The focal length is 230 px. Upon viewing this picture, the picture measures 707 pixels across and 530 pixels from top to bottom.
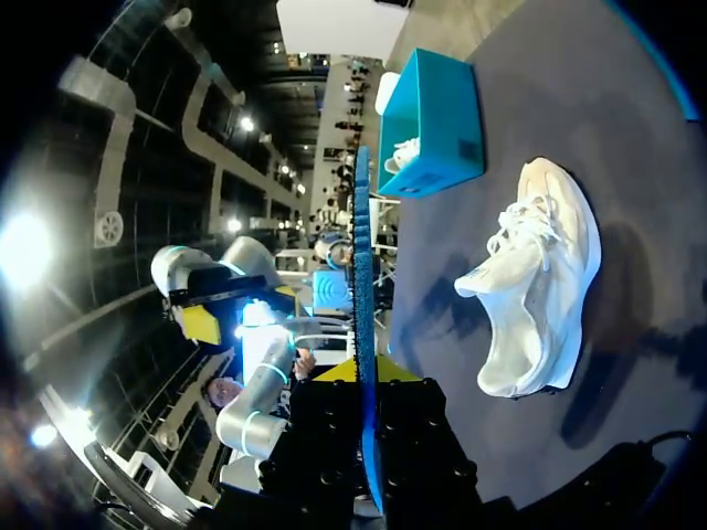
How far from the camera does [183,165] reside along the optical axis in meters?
3.795

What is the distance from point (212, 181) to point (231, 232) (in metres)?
1.759

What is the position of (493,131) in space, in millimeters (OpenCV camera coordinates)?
(236, -265, 338)

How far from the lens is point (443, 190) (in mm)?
565

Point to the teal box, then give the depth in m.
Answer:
(436, 110), 0.350 m

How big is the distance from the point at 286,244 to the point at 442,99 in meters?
7.431

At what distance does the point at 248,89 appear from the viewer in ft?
17.071

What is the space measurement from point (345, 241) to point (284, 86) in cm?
651.0

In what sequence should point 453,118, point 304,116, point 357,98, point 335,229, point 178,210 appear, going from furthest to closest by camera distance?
point 304,116
point 357,98
point 178,210
point 335,229
point 453,118

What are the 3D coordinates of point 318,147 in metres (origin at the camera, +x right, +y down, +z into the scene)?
(-1.624, -4.011, 6.644)

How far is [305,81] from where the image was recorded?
5.422 meters

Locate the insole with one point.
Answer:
[363, 277]

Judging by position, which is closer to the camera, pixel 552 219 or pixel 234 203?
pixel 552 219

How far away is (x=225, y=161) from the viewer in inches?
211.95

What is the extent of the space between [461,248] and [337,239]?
312.8 centimetres

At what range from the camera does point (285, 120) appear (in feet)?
21.062

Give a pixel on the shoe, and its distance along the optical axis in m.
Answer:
(541,292), 0.168 m

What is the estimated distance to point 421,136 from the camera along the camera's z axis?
35.4 cm

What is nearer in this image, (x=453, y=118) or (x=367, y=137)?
(x=453, y=118)

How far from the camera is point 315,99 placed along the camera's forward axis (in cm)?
595.0
